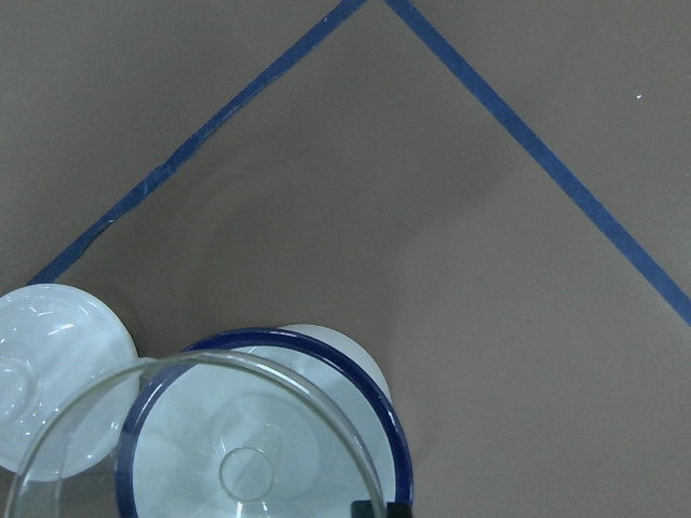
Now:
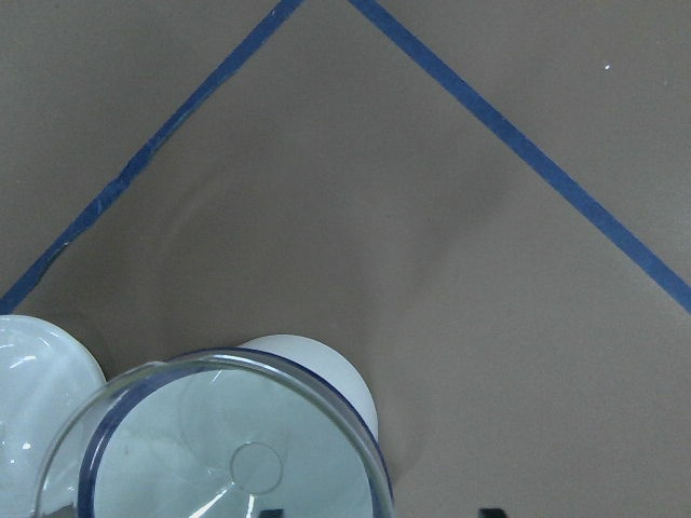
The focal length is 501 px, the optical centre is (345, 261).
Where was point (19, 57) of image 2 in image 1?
[82, 43]
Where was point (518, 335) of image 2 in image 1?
[534, 343]
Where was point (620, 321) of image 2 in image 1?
[633, 337]
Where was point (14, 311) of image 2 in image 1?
[56, 280]
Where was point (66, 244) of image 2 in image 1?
[111, 221]
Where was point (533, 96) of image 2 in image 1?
[566, 118]
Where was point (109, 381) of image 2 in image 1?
[140, 354]
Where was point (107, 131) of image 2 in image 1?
[159, 118]
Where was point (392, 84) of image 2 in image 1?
[432, 96]
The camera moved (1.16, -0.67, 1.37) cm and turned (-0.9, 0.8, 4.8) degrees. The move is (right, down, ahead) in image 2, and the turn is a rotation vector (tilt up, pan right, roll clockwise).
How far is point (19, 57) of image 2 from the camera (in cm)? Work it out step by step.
Match in image 1: (82, 43)
Lens distortion: small
Without the rotation = (82, 43) rotated by (0.9, -0.8, -4.8) degrees = (53, 55)
Shift in x = 53 - 19 = 34 px
Pixels from centre = 53 - 345 = -292 px
Depth = (focal length * move right - pixels from centre * move ahead) / shift = (501 * 1.16 - (-292) * 1.37) / 34 = (581.16 - (-400.04)) / 34 = 981.2 / 34 = 28.9 cm
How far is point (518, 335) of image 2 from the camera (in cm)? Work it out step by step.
Match in image 1: (534, 343)
Lens distortion: small
Without the rotation = (534, 343) rotated by (0.9, -0.8, -4.8) degrees = (531, 319)
Shift in y = 319 - 335 = -16 px
Pixels from centre = 319 - 261 = 58 px
Depth = (focal length * move down - pixels from centre * move ahead) / shift = (501 * (-0.67) - 58 * 1.37) / (-16) = (-335.67 - 79.46) / (-16) = -415.13 / (-16) = 25.9 cm
